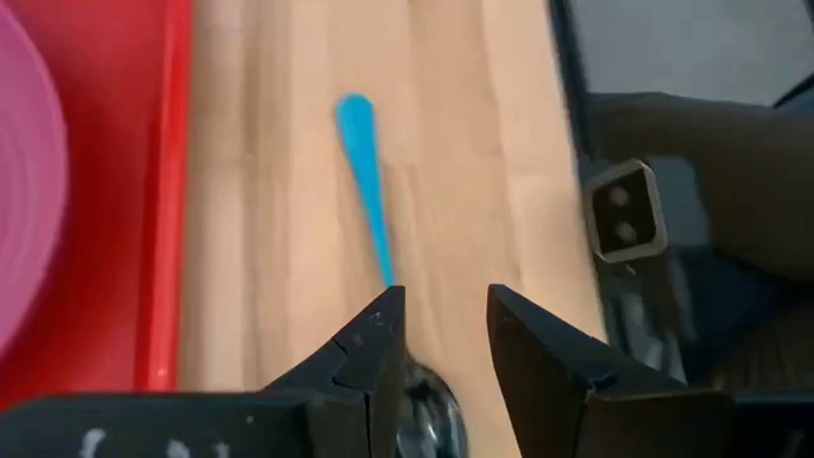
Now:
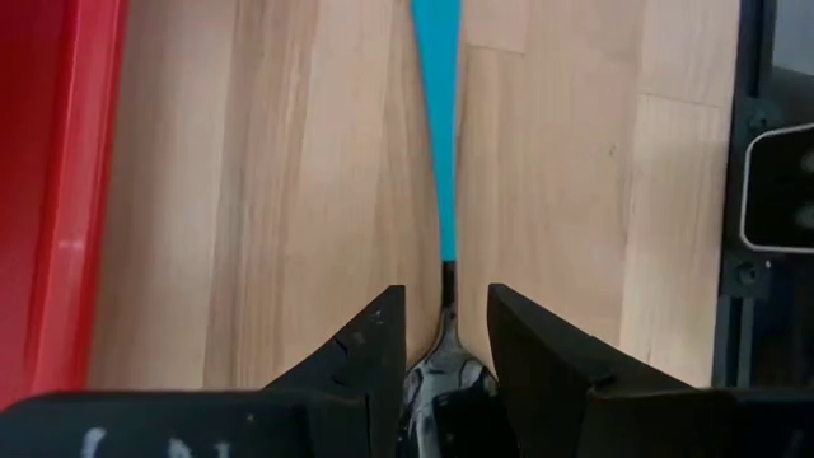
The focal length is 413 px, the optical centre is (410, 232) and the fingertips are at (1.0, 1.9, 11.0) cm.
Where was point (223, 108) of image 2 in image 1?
[239, 235]
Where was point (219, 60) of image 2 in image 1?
[234, 208]
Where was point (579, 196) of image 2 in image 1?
[479, 249]
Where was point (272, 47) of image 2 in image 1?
[264, 193]
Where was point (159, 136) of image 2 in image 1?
[203, 253]
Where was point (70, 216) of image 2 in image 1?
[163, 282]
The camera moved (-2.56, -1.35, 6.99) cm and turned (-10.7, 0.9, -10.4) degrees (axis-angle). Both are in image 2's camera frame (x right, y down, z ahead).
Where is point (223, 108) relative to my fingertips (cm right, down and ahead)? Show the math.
Match in image 1: (239, 235)
Lens distortion: small
Corrected for the turn = (239, 235) rotated by (10.7, -0.9, 10.4) degrees = (237, 124)
Parallax in y = 124 - 108 = 16 px
Pixels from centre = 124 - 232 = -108 px
Depth = (focal length * move down - pixels from centre * move ahead) / parallax = (413 * (-1.35) - (-108) * 6.99) / 16 = (-557.55 - (-754.92)) / 16 = 197.37 / 16 = 12.3 cm
Right of the camera = (x - centre x) * depth / focal length = (223 - 410) * 12.3 / 413 = -5.6 cm
Down from the camera = (y - centre y) * depth / focal length = (108 - 232) * 12.3 / 413 = -3.7 cm
Offset = (right, down, depth) - fingertips = (-5.6, -3.7, 12.3) - (1.0, 1.9, 11.0) = (-6.6, -5.6, 1.3) cm
Between the fingers? no
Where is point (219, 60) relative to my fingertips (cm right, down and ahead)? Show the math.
Match in image 1: (234, 208)
Lens distortion: small
Corrected for the turn = (234, 208) rotated by (10.7, -0.9, 10.4) degrees = (234, 95)
Parallax in y = 95 - 60 = 35 px
Pixels from centre = 95 - 232 = -137 px
Depth = (focal length * move down - pixels from centre * move ahead) / parallax = (413 * (-1.35) - (-137) * 6.99) / 35 = (-557.55 - (-957.63)) / 35 = 400.08 / 35 = 11.4 cm
Right of the camera = (x - centre x) * depth / focal length = (219 - 410) * 11.4 / 413 = -5.3 cm
Down from the camera = (y - centre y) * depth / focal length = (60 - 232) * 11.4 / 413 = -4.7 cm
Offset = (right, down, depth) - fingertips = (-5.3, -4.7, 11.4) - (1.0, 1.9, 11.0) = (-6.3, -6.6, 0.4) cm
Between the fingers? no
